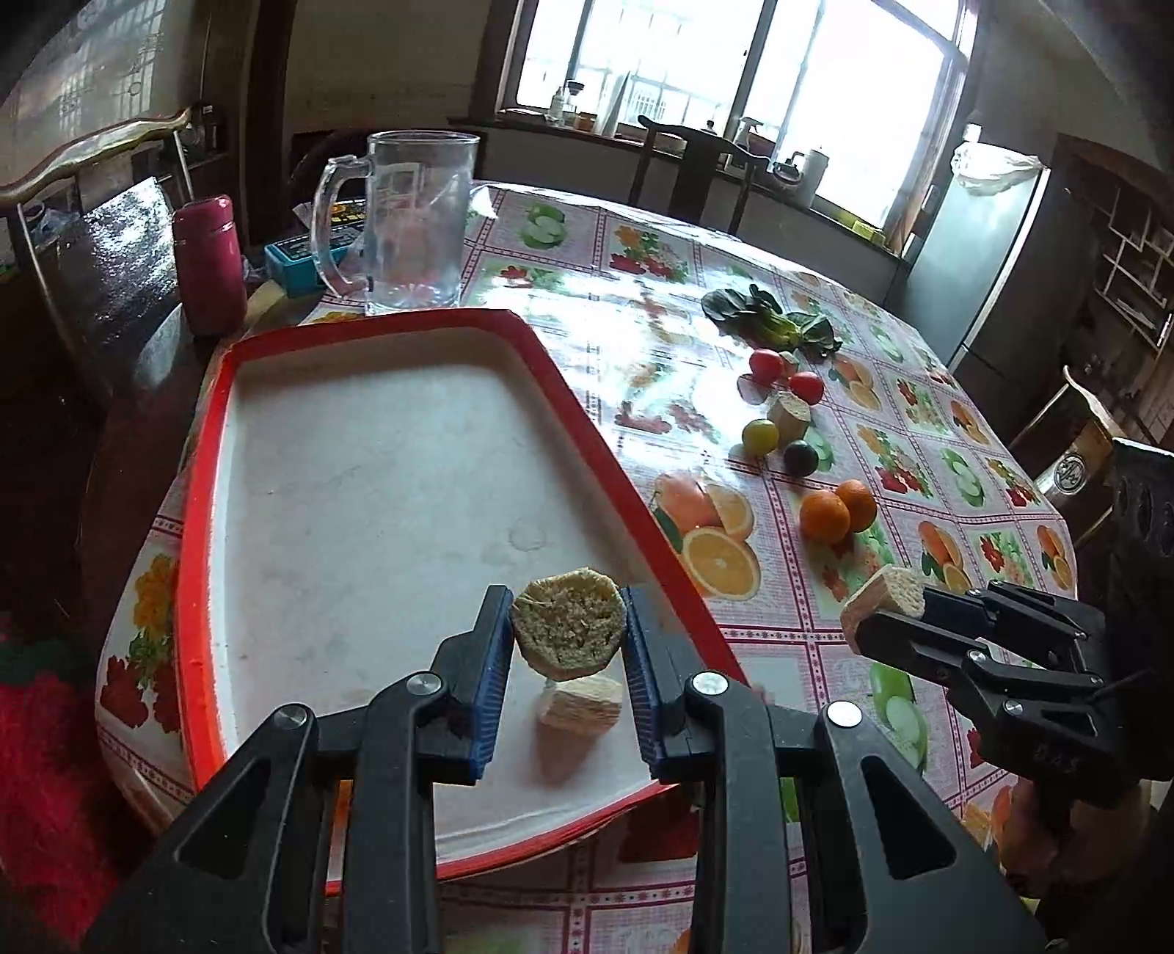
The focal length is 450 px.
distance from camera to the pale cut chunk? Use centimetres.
10.3

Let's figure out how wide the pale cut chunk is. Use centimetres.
2.7

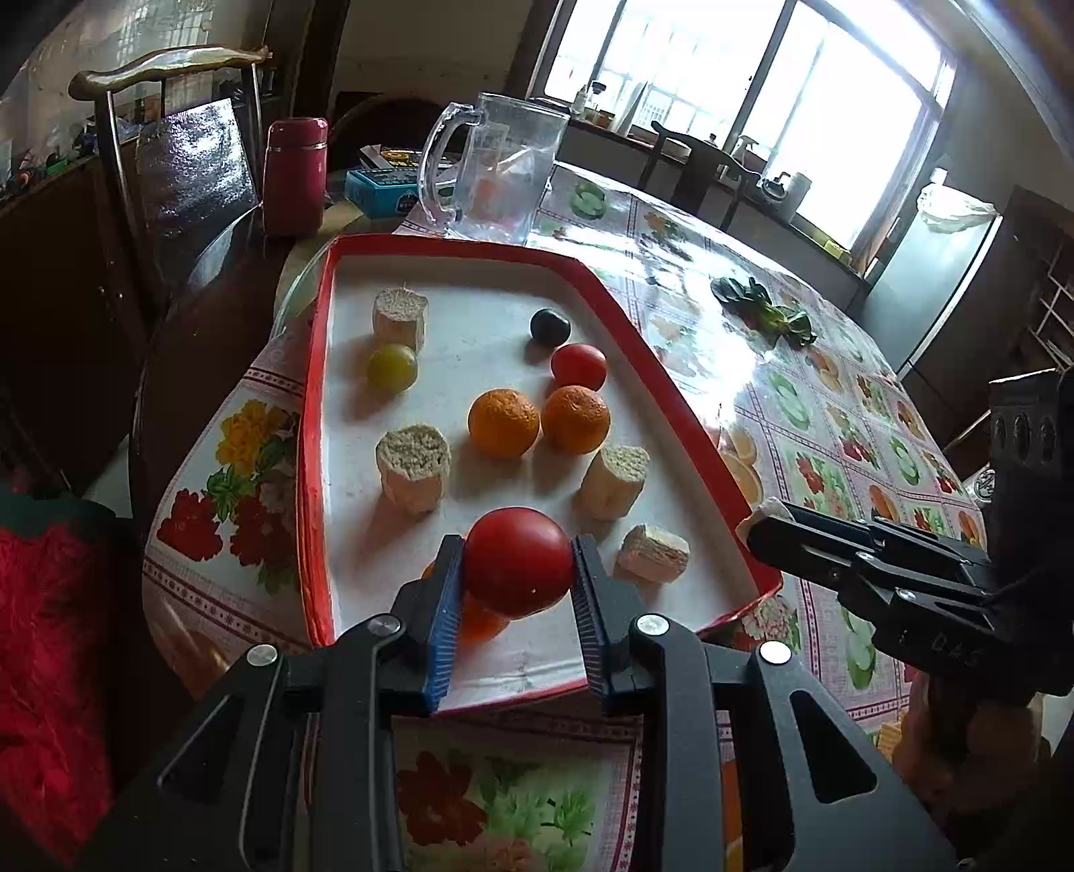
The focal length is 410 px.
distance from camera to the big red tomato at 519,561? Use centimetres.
10.3

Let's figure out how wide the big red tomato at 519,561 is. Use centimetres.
3.0

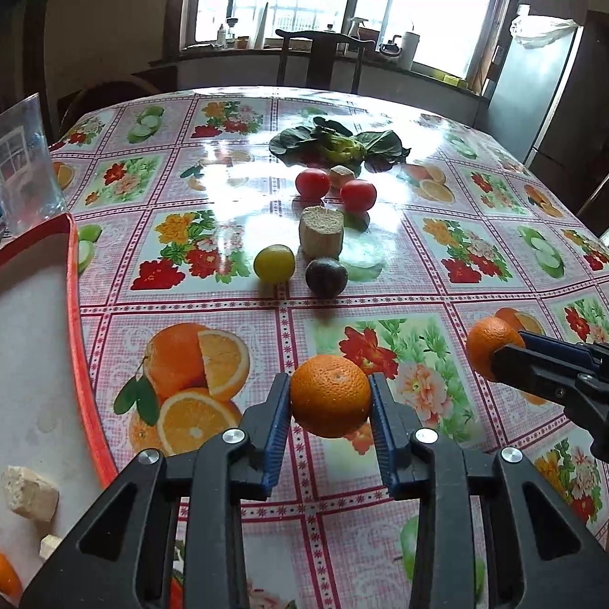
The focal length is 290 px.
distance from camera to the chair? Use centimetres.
99.3

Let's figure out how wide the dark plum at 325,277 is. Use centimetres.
2.8

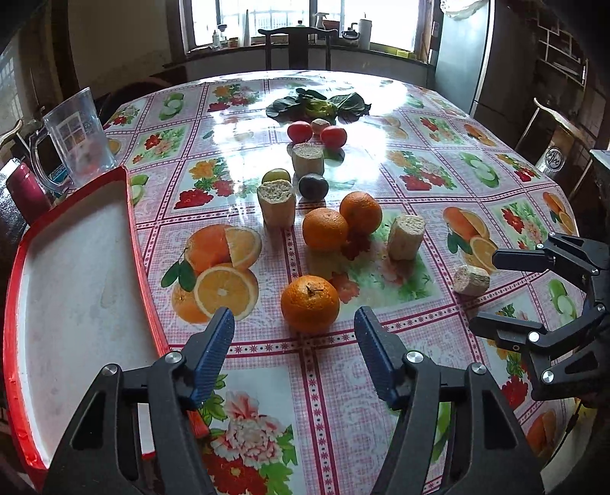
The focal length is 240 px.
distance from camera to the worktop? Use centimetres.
33.9

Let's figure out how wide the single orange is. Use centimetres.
3.4

